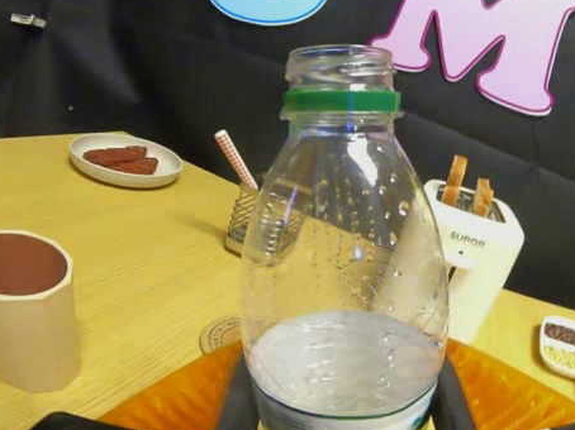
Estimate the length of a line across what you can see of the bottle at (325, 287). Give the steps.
Physical size ≈ 5.3 cm
Edges: (242, 287), (446, 287)
Size in the image = 446 - 242 = 204 px
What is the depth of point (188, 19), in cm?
78.4
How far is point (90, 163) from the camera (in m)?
0.563
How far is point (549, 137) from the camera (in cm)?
65.5
